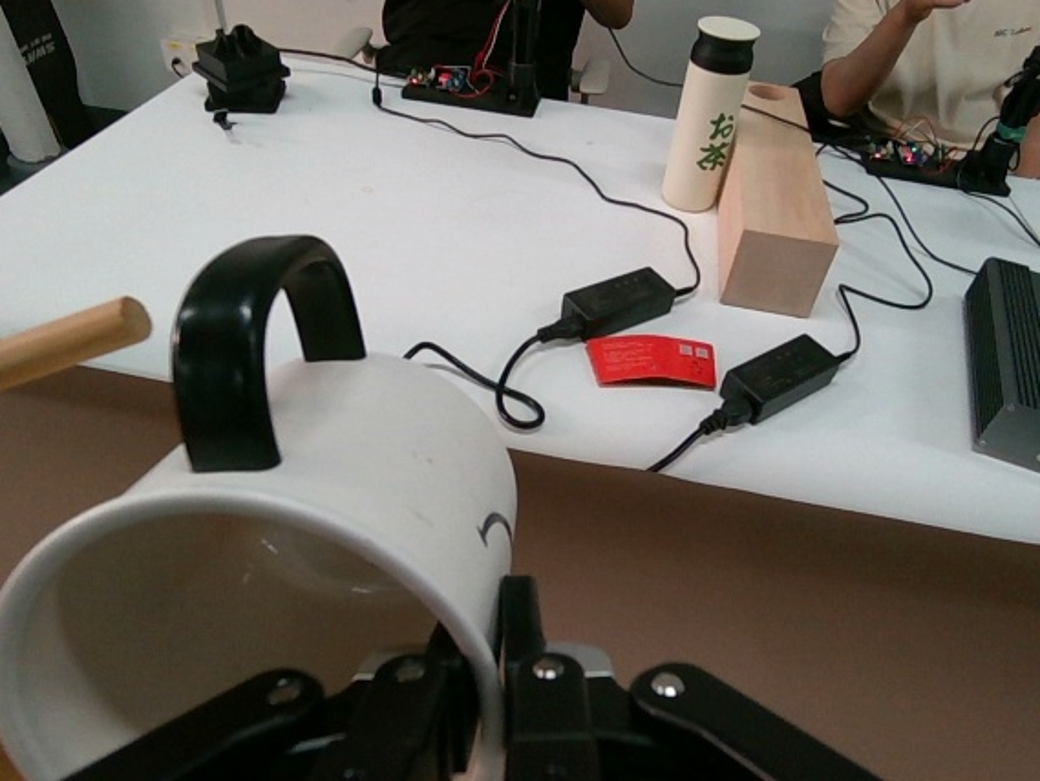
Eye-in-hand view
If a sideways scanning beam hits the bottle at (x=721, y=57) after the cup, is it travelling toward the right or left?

right

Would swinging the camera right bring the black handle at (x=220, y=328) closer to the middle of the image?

no

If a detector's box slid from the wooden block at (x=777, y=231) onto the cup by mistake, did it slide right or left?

left

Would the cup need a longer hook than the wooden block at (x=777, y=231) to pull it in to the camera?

no

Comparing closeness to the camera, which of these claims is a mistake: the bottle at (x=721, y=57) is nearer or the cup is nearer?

the bottle is nearer

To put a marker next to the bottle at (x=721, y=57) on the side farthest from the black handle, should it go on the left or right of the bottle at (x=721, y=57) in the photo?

right

